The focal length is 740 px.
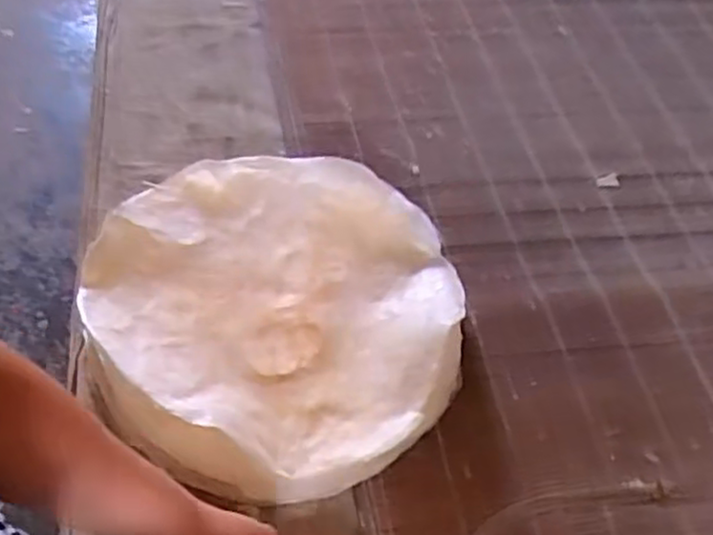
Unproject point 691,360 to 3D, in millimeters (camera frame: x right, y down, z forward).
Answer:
(335, 94, 819)

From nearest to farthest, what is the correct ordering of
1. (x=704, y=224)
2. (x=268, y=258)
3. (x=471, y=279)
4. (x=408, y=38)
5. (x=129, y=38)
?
(x=268, y=258) < (x=471, y=279) < (x=704, y=224) < (x=129, y=38) < (x=408, y=38)

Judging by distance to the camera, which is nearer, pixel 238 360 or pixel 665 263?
pixel 238 360

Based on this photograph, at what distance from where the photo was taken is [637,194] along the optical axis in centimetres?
98.4

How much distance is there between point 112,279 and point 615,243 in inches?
22.70

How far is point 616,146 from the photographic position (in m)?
1.04

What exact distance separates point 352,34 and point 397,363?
0.64 meters

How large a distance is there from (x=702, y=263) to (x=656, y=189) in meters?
0.12

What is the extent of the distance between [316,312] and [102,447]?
1.011 feet

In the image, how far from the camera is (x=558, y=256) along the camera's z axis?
0.88 meters

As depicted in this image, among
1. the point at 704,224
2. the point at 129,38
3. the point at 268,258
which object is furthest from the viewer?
the point at 129,38

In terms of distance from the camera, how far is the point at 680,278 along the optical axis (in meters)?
0.90

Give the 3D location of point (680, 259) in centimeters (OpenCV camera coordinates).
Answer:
(36.5, -1.0, 91.6)

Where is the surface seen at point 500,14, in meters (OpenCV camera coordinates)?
(0.218, -0.398, 1.203)

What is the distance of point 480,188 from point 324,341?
1.068 feet

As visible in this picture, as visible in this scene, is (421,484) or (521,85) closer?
(421,484)

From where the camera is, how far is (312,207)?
0.80 meters

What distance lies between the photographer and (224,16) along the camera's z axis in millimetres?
1120

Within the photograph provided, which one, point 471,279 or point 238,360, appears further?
point 471,279

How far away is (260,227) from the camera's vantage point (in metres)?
0.77

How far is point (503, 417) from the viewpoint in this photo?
0.71 meters

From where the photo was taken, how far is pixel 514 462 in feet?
2.27

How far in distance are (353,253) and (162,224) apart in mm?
202
